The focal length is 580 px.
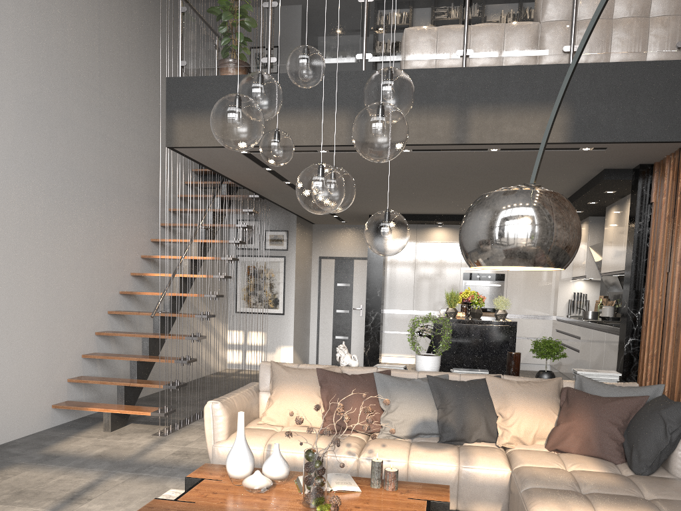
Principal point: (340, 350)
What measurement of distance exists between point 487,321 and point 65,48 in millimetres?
5036

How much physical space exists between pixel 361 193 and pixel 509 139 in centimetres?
286

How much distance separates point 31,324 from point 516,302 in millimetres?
6951

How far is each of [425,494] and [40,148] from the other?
15.4 feet

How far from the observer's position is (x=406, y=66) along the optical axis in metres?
4.89

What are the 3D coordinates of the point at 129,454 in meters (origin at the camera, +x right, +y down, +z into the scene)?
(-1.76, 0.87, 4.86)

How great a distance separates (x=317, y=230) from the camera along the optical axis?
10897 mm

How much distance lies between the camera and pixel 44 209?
542cm

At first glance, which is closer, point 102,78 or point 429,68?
point 429,68

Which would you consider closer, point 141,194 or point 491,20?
point 491,20

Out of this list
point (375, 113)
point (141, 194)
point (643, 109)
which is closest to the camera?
point (375, 113)

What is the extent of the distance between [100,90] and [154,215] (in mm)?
1642

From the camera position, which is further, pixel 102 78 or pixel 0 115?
pixel 102 78

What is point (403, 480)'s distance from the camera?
3777mm

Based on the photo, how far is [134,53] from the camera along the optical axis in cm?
677

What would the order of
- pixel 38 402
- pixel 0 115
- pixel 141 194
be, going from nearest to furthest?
1. pixel 0 115
2. pixel 38 402
3. pixel 141 194

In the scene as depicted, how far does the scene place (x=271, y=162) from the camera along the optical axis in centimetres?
307

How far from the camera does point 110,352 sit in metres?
6.60

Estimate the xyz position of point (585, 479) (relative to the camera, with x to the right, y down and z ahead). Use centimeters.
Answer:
(140, 74, 332)

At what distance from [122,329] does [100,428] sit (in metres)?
1.53

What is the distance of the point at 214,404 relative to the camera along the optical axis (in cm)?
406

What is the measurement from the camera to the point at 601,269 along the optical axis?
23.5ft

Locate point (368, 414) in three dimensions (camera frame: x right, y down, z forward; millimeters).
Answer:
(135, 308, 2783)
